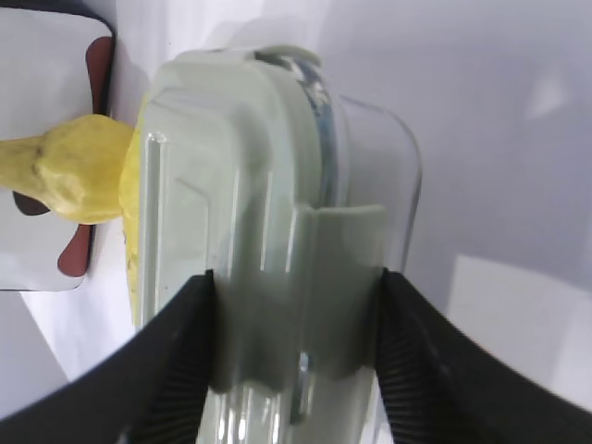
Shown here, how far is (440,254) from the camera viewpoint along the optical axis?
5.83 inches

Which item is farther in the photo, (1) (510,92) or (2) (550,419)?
(1) (510,92)

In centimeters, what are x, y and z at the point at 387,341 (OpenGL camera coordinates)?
(2.0, -3.1, -10.2)

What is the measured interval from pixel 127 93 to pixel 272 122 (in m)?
0.260

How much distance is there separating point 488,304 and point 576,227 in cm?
3.5

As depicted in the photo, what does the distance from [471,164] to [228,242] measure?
77 mm

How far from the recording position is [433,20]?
14.3cm

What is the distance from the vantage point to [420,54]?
0.147 metres

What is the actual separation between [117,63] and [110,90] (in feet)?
0.084

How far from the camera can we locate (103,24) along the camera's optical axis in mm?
329

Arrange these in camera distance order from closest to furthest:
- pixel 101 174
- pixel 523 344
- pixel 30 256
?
pixel 523 344, pixel 101 174, pixel 30 256

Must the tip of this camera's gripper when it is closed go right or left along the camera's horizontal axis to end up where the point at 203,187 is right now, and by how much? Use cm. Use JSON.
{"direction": "left", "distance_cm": 2.6}

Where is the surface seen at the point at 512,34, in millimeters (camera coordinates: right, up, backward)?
(58, 46, -125)

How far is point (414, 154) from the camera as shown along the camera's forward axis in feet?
0.505

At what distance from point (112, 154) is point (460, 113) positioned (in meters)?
0.219

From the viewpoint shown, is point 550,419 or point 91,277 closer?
point 550,419

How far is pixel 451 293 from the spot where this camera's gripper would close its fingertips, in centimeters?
5.7

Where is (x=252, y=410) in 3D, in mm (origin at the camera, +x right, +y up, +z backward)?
(-12, -51, -114)

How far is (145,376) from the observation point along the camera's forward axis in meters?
0.073

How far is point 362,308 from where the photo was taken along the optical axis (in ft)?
0.366

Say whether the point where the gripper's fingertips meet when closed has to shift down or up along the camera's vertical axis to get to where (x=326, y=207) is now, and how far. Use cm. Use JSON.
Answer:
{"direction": "up", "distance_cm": 2.5}

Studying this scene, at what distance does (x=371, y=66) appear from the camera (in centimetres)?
16.2

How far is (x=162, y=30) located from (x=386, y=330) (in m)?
0.247

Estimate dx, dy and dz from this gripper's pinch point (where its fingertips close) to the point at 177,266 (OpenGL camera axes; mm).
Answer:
(-39, 5, -30)

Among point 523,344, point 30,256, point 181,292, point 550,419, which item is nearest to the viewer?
point 550,419

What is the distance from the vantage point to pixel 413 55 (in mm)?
149
